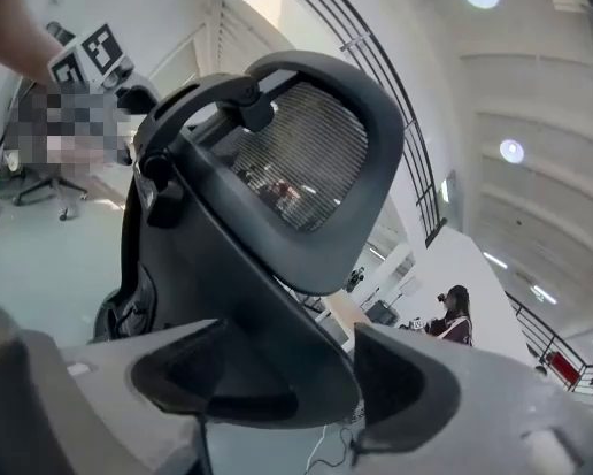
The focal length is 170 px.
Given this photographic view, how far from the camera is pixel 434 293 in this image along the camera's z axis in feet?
10.181

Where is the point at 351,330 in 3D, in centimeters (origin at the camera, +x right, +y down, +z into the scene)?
(40.3, 68.4, 115.6)

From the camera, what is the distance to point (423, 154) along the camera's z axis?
253.7 cm

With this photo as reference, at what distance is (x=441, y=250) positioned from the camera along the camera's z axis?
11.437 ft

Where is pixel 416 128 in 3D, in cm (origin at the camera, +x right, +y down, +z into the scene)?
(198.7, -178.3, 223.3)

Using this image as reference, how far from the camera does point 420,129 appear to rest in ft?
7.396

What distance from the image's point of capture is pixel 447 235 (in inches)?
139.85

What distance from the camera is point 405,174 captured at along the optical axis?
232.8 centimetres

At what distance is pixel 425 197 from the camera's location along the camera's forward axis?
3.096 metres

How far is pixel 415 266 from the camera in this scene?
3.771m

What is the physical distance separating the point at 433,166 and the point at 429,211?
3.292ft

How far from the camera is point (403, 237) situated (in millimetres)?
3246

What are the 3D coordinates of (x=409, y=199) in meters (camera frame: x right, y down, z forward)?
(1.942, -0.644, 2.636)
